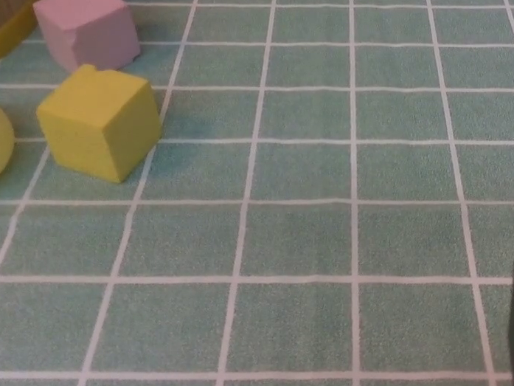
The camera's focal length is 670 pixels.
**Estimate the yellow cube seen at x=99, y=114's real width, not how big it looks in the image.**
55 mm

